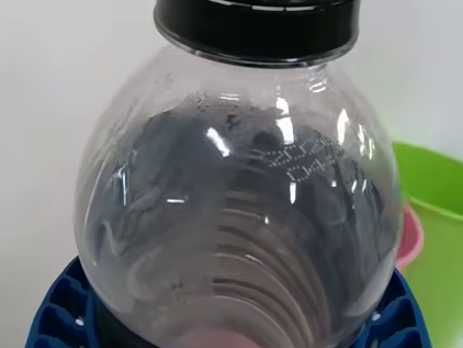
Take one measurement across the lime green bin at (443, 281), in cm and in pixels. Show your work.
True size ≈ 18.2 cm
Edges: (445, 156), (460, 336)
Apparent size = √((460 − 445)² + (336 − 156)²) = 181 px
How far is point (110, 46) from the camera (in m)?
0.310
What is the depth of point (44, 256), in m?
0.340
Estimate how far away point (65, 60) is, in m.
0.298
